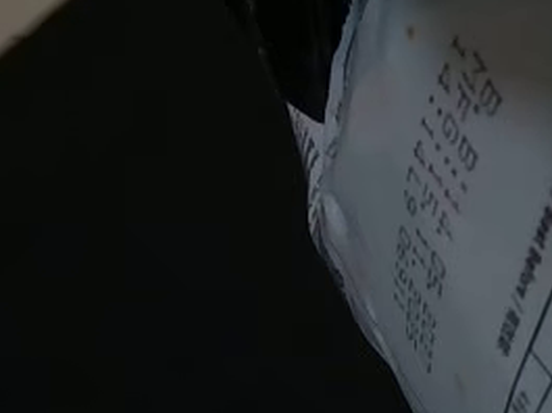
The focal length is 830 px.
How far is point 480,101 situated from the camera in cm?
7.6

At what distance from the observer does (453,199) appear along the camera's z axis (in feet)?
0.27

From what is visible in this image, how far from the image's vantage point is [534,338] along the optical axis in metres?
0.08

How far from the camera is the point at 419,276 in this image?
0.09m
